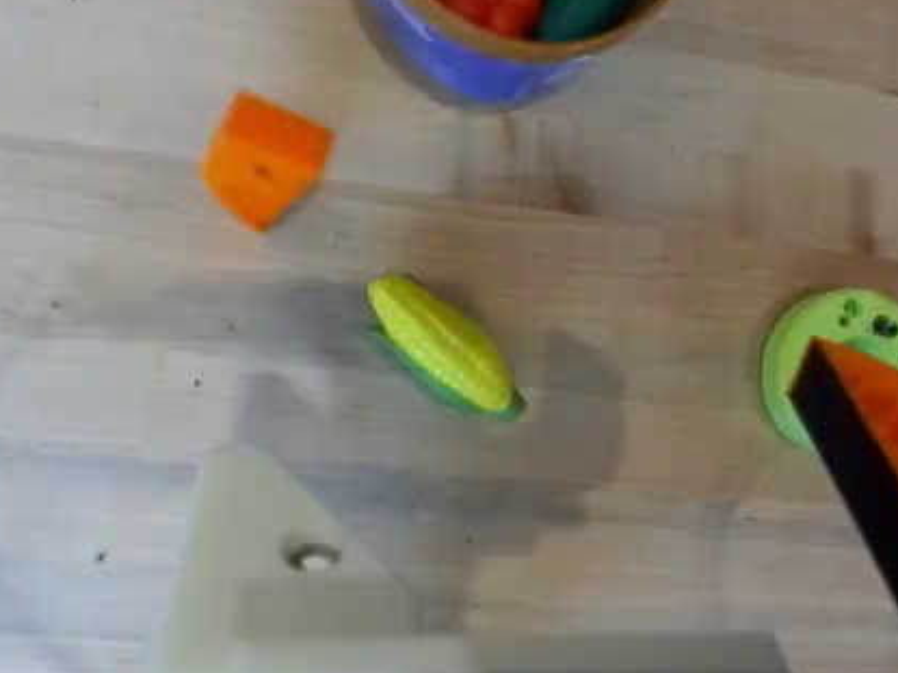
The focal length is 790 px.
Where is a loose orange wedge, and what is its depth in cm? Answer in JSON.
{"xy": [267, 159], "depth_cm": 42.4}
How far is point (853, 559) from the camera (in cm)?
51.5
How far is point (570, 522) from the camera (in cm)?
48.3
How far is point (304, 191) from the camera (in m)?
0.44
